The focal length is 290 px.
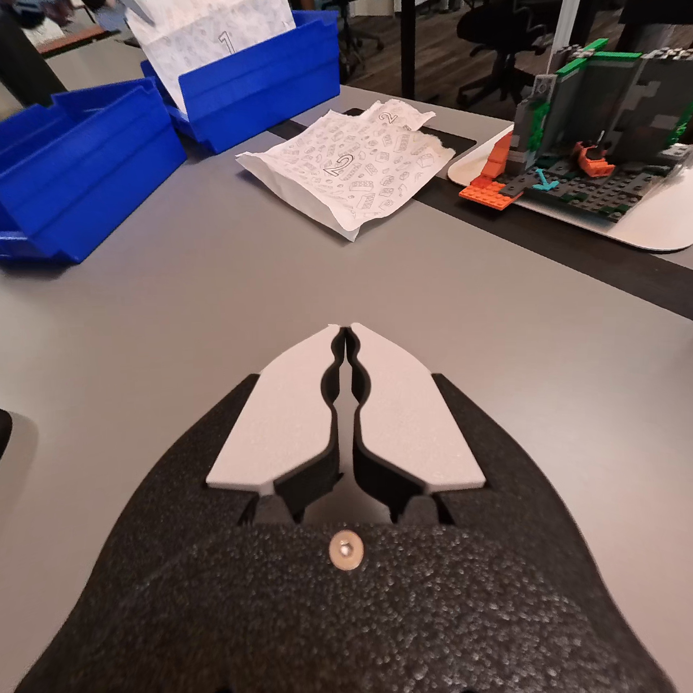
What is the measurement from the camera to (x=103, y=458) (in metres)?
0.209

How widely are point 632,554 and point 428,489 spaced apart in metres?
0.151

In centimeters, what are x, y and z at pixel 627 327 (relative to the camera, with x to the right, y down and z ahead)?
(19.1, -1.3, 19.7)

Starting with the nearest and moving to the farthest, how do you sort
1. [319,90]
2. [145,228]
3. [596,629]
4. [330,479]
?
[596,629], [330,479], [145,228], [319,90]

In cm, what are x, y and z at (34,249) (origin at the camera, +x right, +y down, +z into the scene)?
(-35.1, -10.8, 32.7)

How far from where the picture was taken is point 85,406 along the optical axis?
23.8cm

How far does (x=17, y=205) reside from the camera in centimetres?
29.7

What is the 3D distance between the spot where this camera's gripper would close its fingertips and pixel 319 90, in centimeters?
58.4

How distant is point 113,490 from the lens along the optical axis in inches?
7.65

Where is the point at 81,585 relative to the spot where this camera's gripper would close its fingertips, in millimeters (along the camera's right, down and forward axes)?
(-152, 145, 22)

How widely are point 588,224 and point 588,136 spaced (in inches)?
3.91

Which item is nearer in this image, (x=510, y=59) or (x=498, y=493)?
(x=498, y=493)

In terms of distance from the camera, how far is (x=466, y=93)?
2098mm

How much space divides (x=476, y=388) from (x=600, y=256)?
161 millimetres

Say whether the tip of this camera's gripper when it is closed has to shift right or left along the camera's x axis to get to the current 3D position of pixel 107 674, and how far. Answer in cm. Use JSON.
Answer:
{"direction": "left", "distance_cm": 3.1}

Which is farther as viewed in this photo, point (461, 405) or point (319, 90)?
point (319, 90)

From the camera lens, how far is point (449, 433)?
0.247 feet

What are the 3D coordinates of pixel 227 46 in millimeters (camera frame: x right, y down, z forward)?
(-203, -512, 496)

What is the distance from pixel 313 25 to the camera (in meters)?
0.447

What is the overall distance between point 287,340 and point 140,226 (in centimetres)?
31.4

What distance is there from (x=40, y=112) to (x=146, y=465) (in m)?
0.615

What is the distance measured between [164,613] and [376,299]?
228mm

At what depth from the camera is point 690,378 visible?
0.172m

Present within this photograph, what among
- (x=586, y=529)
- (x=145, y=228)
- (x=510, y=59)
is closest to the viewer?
(x=586, y=529)

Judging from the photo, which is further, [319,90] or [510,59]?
[510,59]

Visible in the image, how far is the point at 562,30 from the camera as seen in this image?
256mm

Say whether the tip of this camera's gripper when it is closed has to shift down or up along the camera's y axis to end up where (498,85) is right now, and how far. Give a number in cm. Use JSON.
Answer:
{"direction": "up", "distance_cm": 155.2}
